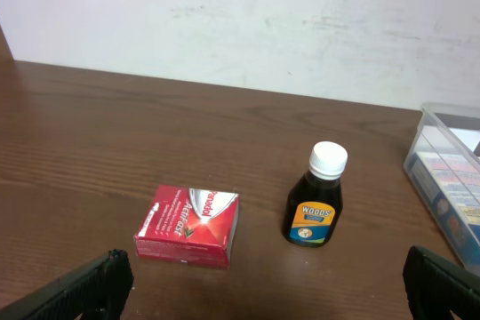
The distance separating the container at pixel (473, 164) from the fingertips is twenty-nine centimetres.
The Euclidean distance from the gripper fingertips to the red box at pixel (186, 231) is eighteen centimetres.
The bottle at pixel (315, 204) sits seventeen centimetres from the gripper's fingertips.
